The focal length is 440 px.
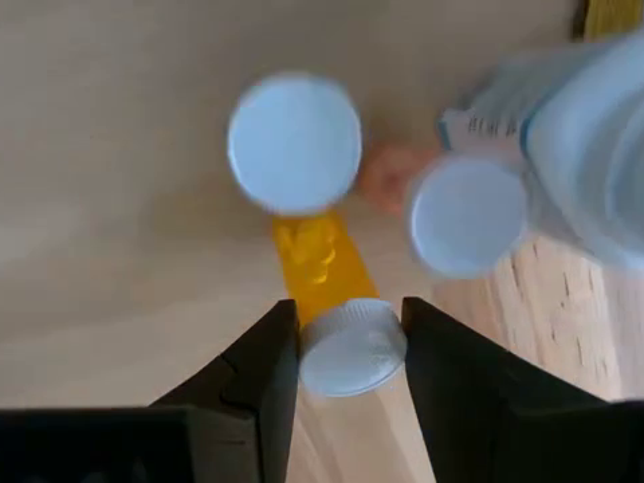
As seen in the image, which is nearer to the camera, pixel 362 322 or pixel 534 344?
pixel 362 322

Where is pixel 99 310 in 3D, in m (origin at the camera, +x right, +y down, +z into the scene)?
(-0.076, 0.024, 0.146)

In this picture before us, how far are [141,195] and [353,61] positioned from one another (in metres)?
0.08

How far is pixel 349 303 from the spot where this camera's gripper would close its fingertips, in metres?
0.01

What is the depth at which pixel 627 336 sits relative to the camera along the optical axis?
9.25 inches

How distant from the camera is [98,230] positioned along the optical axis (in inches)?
5.47

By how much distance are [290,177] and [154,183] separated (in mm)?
72

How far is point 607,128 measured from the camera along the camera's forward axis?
0.08 meters

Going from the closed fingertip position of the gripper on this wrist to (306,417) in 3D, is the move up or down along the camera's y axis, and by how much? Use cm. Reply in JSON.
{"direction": "down", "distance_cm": 7.3}

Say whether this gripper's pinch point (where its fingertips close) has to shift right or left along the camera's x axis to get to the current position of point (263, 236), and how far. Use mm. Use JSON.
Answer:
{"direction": "left", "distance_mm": 28}

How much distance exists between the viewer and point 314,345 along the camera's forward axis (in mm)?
92

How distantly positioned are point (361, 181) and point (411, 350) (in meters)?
0.07

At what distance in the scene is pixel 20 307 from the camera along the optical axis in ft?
0.47

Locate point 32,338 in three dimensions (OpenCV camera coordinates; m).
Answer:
(-0.100, 0.034, 0.147)

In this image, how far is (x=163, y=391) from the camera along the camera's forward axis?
0.16m

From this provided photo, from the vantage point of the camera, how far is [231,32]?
0.13 m

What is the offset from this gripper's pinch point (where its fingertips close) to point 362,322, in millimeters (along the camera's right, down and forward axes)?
(0, -2, -17)

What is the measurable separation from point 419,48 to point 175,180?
8.7 cm

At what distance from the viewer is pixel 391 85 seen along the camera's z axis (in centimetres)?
13.7

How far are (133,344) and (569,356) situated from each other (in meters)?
0.22

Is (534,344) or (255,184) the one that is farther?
(534,344)

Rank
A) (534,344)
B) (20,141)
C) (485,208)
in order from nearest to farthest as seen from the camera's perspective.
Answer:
1. (485,208)
2. (20,141)
3. (534,344)

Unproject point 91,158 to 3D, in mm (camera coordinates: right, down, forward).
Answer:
(-72, -26, 133)

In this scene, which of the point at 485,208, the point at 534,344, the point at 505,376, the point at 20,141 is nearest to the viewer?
the point at 505,376

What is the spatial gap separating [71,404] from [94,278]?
0.05 metres

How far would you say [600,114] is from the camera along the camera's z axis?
8.6 centimetres

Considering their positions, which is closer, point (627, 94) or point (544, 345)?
point (627, 94)
